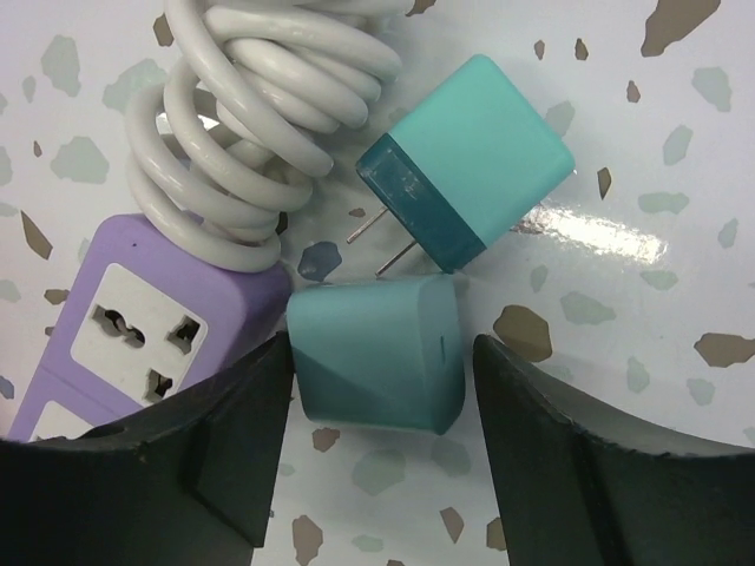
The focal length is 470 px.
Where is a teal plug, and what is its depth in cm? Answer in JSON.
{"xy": [379, 360], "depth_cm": 12.7}
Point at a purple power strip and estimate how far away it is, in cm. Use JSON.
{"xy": [240, 307], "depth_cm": 12.3}
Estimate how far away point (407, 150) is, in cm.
11.9
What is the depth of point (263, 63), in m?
0.10
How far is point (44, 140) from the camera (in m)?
0.16
